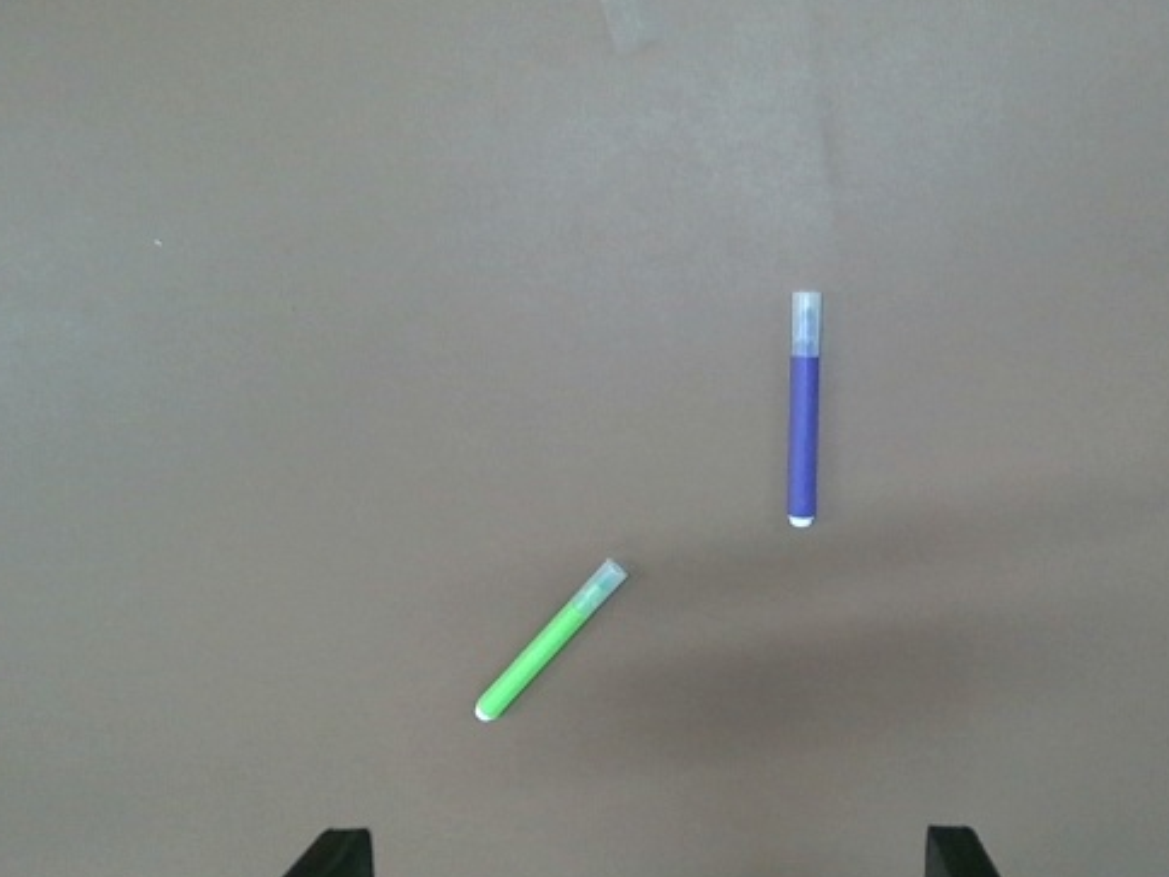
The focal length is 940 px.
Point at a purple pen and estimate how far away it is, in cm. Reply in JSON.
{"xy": [807, 303], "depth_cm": 51.7}
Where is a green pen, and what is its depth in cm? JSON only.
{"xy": [597, 588], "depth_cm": 56.4}
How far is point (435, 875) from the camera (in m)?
0.630
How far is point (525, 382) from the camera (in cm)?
54.4
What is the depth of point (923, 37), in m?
0.482
